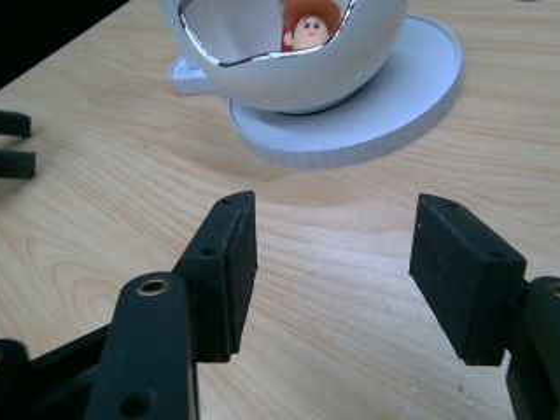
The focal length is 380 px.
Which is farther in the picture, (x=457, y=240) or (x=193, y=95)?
(x=193, y=95)

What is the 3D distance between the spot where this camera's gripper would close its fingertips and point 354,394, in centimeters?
7.9

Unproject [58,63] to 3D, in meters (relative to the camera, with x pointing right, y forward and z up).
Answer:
(-0.285, 0.506, 0.189)

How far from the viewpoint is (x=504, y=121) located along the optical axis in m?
0.213

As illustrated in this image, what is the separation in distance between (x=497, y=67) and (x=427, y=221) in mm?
210

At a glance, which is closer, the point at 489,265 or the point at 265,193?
the point at 489,265

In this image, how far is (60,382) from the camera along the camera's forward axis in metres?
0.066

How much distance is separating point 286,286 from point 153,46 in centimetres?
37.2

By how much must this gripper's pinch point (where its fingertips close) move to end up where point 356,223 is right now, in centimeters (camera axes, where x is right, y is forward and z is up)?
(2.5, 9.0, -0.1)

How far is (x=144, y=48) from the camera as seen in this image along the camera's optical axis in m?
0.453

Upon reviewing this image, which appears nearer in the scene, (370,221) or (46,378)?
(46,378)

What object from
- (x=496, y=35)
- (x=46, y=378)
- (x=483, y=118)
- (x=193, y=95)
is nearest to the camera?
(x=46, y=378)

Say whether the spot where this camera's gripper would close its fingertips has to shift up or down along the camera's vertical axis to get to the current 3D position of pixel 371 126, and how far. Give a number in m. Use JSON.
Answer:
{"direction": "up", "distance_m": 0.056}

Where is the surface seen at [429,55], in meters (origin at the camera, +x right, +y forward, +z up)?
(0.102, 0.252, 0.105)

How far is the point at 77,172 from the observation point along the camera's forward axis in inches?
12.71

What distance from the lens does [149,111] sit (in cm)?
35.1

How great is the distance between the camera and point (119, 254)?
0.246 metres

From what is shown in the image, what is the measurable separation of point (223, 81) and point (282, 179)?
0.068 m

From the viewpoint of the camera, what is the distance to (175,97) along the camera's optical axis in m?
0.352

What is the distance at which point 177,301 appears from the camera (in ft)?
0.219

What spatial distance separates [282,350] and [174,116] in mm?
234

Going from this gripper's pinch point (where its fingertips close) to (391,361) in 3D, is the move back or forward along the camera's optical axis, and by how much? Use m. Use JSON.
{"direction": "forward", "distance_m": 0.042}

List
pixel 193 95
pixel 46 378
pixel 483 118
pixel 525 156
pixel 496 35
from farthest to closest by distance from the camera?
pixel 193 95
pixel 496 35
pixel 483 118
pixel 525 156
pixel 46 378

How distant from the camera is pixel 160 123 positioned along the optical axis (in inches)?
13.02

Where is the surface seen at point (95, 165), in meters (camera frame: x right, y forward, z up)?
(-0.151, 0.321, 0.037)

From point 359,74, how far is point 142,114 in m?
0.217

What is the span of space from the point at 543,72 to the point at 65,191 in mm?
352
